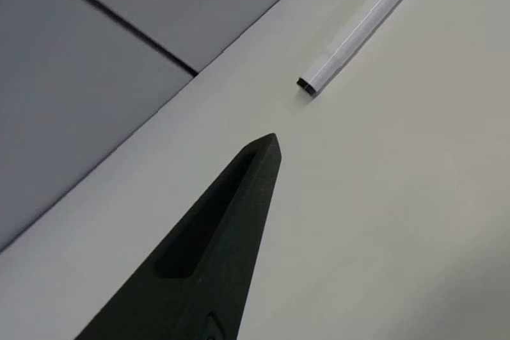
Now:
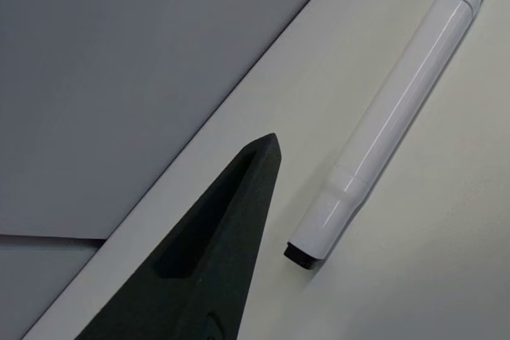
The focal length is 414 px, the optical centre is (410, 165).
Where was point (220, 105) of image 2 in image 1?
[268, 8]
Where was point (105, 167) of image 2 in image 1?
[205, 26]
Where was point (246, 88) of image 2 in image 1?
[285, 0]
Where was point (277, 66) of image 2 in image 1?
out of view
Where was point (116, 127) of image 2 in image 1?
[215, 4]
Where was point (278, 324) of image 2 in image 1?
[285, 128]
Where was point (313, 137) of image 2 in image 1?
[319, 31]
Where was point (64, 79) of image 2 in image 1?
out of view
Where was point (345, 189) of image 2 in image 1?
[331, 55]
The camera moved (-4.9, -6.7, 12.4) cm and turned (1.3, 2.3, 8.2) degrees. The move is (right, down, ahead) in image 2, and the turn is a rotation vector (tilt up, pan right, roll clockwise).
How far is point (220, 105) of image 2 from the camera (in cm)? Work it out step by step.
In image 1: (268, 8)
Lens distortion: small
Corrected for the turn = (268, 8) rotated by (-1.3, -2.3, -8.2) degrees = (230, 39)
Shift in y = 39 - 105 = -66 px
Pixels from centre = 39 - 165 = -126 px
Depth = (focal length * move down - pixels from centre * move ahead) / shift = (414 * (-6.7) - (-126) * 12.4) / (-66) = (-2773.8 - (-1562.4)) / (-66) = -1211.4 / (-66) = 18.4 cm
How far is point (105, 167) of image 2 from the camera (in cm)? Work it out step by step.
In image 1: (205, 26)
Lens distortion: small
Corrected for the turn = (205, 26) rotated by (-1.3, -2.3, -8.2) degrees = (168, 66)
Shift in y = 66 - 167 = -101 px
Pixels from centre = 66 - 165 = -99 px
Depth = (focal length * move down - pixels from centre * move ahead) / shift = (414 * (-6.7) - (-99) * 12.4) / (-101) = (-2773.8 - (-1227.6)) / (-101) = -1546.2 / (-101) = 15.3 cm
